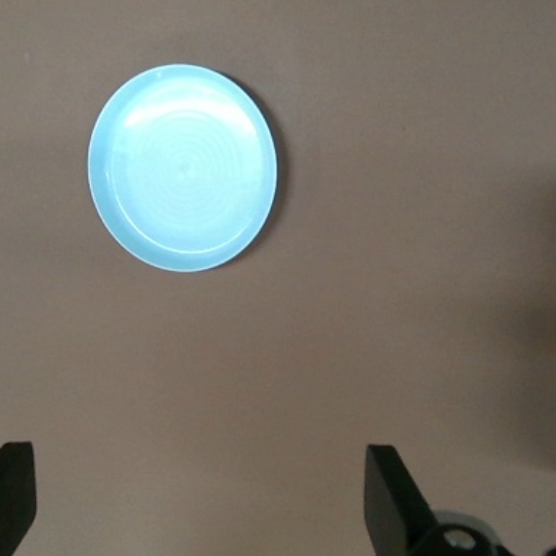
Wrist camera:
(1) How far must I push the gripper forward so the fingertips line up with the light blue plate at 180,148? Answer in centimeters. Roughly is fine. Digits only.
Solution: 36
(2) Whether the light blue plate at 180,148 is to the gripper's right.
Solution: no
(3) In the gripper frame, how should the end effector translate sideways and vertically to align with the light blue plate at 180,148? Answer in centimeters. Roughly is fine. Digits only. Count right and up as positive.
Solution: (-4, 14)
